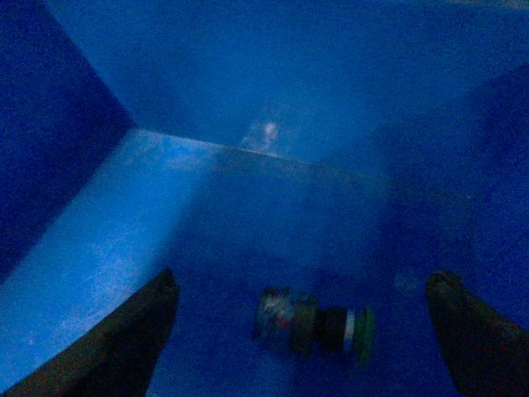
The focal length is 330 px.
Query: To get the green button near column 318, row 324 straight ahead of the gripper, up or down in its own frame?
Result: down
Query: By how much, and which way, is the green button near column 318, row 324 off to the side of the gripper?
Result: right: 23 mm
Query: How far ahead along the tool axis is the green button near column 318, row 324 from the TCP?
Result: 83 mm
